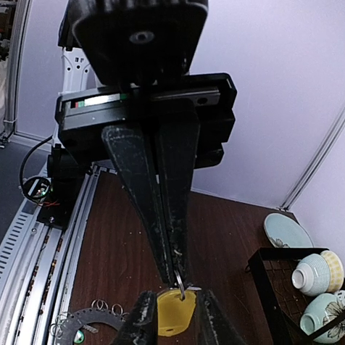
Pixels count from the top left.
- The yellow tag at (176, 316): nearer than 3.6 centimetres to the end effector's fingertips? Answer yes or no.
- Yes
